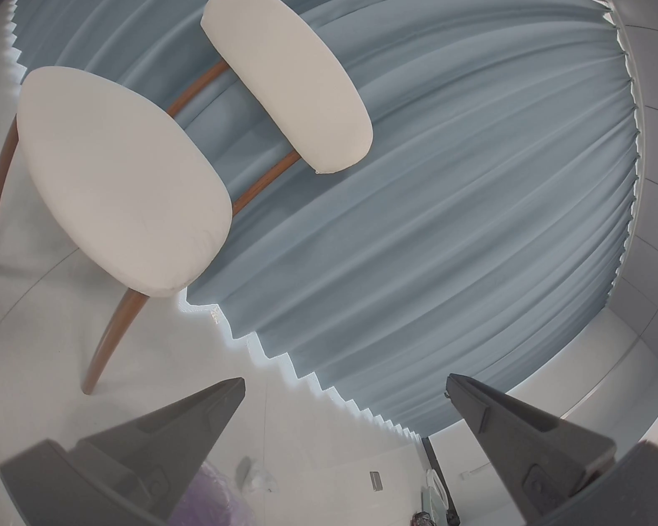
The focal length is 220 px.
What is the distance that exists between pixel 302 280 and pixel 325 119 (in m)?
0.462

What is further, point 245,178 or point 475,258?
point 475,258

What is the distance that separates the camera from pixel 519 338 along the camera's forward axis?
1119 mm

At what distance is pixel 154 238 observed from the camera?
0.198 m

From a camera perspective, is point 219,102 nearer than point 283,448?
Yes

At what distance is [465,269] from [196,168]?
92.7 cm

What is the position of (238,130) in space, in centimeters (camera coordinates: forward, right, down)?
(52.8, -25.4, -36.9)

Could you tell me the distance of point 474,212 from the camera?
65.7 cm

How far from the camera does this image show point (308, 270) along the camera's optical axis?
0.691m

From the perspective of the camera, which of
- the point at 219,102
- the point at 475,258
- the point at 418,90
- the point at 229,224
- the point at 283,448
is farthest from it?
the point at 475,258

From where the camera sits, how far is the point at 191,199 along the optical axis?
29.3cm

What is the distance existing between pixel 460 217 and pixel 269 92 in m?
0.685

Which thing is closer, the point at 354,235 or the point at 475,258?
the point at 354,235

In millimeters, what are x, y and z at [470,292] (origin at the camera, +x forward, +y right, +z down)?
(874, 651, 130)

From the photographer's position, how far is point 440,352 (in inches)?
40.59

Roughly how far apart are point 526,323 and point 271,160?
5.386ft

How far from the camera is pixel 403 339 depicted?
946 mm

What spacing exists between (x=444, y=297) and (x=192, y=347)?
3.073ft

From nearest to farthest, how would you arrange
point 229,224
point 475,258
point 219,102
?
point 229,224, point 219,102, point 475,258

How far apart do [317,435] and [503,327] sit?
117.3 centimetres

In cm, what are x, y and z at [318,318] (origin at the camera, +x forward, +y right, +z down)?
(79.0, -4.0, 20.8)

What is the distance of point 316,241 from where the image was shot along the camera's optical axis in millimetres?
694

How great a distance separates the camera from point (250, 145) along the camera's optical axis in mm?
544
